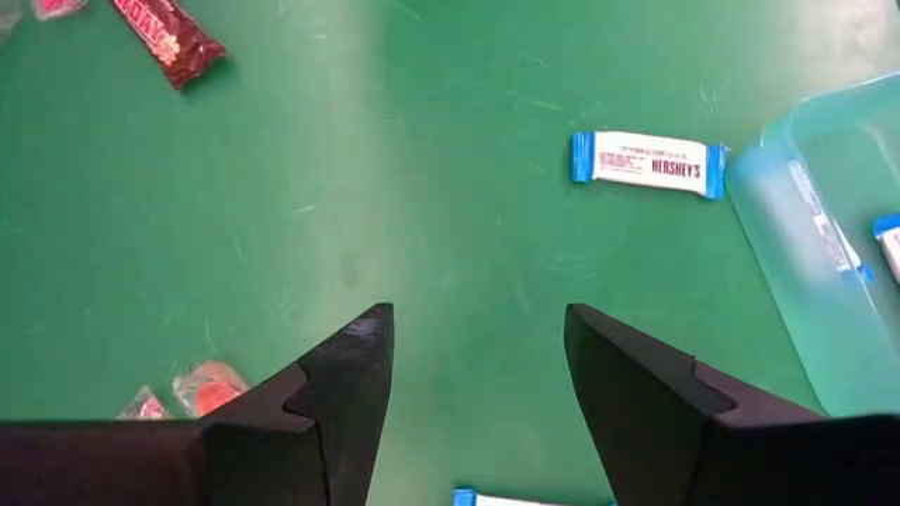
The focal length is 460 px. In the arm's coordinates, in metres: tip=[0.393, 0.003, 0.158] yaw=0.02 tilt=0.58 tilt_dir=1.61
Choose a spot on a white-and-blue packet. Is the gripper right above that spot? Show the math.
White-and-blue packet: pixel (650, 159)
Going straight down, the gripper lands at: (470, 346)
Error right in the image ≈ 0.111 m
Error up in the image ≈ 0.112 m
Image right, in the arm's axes = (cos(yaw), sin(yaw)) = (cos(0.02), sin(0.02)) = (1.000, 0.020)
Image up, in the arm's axes = (-sin(yaw), cos(yaw)) = (-0.020, 1.000)
Move = error right × image right + error up × image up = 0.111 × (1.000, 0.020) + 0.112 × (-0.020, 1.000) = (0.109, 0.114) m
New position = tip + move = (0.393, 0.003) + (0.109, 0.114) = (0.502, 0.117) m
Length of the move = √(0.109² + 0.114²) = 0.158 m
Lined up (within 0.02 m)? 0.158 ≥ 0.02, so no
